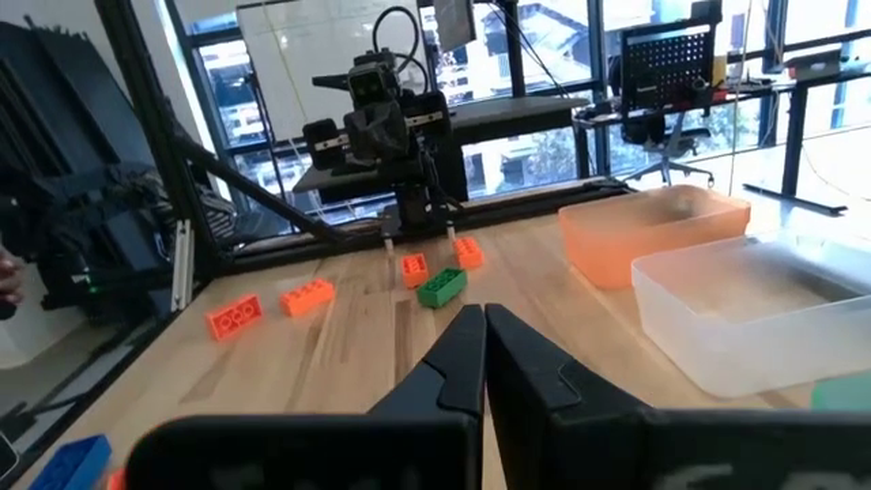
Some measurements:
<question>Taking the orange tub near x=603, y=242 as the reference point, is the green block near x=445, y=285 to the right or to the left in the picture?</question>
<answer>Left</answer>
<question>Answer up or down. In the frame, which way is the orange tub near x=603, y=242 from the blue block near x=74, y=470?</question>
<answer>Up</answer>
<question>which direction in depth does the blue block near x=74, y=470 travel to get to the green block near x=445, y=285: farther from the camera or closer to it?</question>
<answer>Farther</answer>
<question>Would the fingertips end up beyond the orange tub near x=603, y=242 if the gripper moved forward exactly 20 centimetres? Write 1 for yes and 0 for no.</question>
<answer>0</answer>
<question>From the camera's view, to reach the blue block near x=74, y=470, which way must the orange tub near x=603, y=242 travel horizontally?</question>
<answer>Left</answer>
